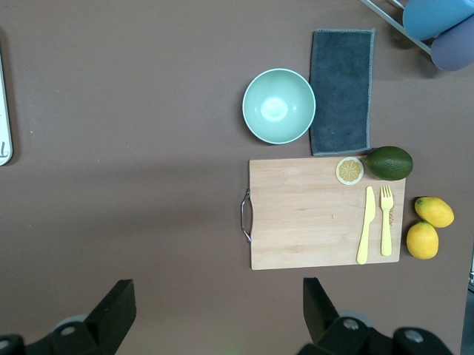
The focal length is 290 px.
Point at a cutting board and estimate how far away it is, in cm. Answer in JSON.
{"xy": [325, 213], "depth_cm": 59.7}
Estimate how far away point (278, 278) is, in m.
0.625
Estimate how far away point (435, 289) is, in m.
0.653
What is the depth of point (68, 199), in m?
0.573
